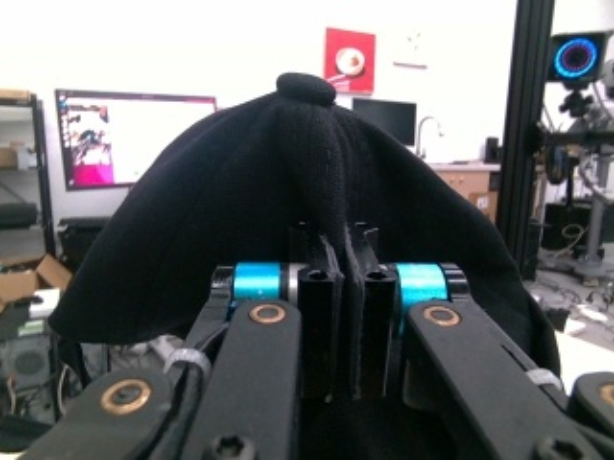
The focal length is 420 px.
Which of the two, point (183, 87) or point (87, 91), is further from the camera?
point (183, 87)

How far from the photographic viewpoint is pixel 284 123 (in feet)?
0.36

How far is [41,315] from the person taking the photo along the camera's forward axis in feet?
4.53

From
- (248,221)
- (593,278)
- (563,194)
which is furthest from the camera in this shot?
(563,194)

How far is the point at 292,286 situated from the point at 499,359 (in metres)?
0.04

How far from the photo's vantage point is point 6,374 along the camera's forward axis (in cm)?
124.2

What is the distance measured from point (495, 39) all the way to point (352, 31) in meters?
1.44

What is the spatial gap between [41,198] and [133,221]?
291.0 centimetres

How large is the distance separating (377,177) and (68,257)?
284.5cm

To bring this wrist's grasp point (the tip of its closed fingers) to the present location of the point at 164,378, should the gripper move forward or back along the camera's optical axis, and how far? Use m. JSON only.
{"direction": "back", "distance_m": 0.056}

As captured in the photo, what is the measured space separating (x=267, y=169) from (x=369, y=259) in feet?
0.12

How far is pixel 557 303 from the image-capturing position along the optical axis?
9.085 ft

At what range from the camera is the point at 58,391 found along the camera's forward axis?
1.30 meters

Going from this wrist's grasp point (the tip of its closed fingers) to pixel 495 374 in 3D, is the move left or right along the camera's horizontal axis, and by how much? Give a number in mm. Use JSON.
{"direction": "right", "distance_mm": 21}

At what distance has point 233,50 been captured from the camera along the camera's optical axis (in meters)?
2.87

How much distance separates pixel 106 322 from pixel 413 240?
0.300 ft

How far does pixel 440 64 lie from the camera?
11.761 ft

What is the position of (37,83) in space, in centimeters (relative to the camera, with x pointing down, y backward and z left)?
(-89.4, -245.1, 164.1)

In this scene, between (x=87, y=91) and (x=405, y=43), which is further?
(x=405, y=43)

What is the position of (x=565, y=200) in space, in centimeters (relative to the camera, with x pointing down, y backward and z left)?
(-25.8, -367.1, -222.5)

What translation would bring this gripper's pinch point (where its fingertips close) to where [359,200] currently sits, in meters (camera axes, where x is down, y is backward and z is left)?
(-0.016, -0.007, -0.010)

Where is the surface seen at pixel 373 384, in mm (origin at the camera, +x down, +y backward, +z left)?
(32, -88, -14)

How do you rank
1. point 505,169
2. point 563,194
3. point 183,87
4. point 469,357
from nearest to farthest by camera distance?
point 469,357
point 505,169
point 183,87
point 563,194

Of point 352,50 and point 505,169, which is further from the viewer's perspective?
point 352,50

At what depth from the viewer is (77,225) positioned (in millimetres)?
2529

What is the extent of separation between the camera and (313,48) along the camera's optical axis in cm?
311.8

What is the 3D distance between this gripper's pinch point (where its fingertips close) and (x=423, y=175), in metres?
0.04
